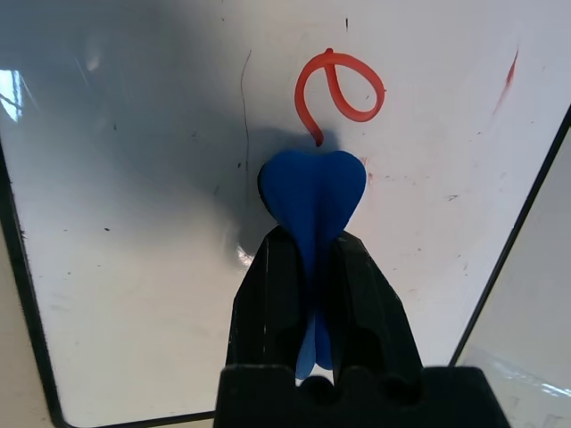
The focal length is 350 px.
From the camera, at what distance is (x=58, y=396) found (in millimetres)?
145

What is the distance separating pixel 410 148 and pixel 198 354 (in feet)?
0.414

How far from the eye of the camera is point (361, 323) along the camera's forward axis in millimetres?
80

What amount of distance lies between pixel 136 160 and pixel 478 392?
0.110 m

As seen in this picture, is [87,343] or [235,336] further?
[87,343]

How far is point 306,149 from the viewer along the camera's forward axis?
12.8 cm

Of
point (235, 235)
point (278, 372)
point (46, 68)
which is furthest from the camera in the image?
point (235, 235)

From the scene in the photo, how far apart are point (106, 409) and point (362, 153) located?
0.158m

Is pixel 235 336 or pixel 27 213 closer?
pixel 235 336

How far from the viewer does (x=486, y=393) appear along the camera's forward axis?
0.060m

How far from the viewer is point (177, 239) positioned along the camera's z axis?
13.0 cm

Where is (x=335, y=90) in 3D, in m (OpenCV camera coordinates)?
(0.019, -0.043, 0.121)

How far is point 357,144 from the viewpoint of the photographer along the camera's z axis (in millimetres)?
132

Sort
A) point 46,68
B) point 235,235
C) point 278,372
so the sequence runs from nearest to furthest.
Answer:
point 278,372
point 46,68
point 235,235

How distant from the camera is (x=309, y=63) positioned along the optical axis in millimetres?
115

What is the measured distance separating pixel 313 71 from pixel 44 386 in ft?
0.524

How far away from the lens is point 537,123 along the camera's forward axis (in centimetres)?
14.9

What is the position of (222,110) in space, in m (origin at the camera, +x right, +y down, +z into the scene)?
(-0.019, -0.034, 0.115)

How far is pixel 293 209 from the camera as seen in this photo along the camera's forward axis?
0.108m

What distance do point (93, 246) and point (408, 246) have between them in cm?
12.9

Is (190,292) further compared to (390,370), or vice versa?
(190,292)

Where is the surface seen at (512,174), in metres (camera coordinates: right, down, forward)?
(0.105, -0.018, 0.157)
